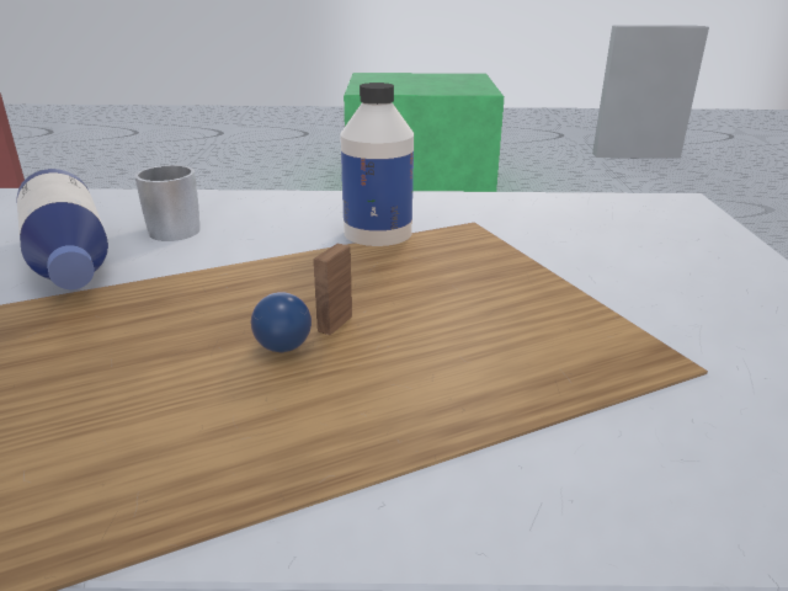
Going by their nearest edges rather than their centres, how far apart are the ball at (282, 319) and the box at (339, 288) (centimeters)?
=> 0.9
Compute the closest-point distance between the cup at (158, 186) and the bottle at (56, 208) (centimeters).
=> 3.8
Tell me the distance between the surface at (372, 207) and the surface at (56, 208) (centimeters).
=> 25.4
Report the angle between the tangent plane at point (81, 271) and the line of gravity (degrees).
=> 0
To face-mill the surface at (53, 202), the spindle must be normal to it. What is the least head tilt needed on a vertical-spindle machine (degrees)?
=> 1
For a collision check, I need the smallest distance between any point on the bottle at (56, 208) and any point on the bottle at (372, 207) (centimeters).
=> 20.4
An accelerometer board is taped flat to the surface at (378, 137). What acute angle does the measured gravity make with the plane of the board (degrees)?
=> 35
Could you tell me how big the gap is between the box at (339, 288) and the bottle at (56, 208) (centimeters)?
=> 17.3
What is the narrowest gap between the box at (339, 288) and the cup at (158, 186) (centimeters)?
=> 21.3
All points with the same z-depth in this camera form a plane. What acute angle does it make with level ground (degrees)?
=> 62
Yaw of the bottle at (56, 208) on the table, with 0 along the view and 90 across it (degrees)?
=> 29
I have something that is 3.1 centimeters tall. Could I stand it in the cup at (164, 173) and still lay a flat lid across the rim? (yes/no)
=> yes
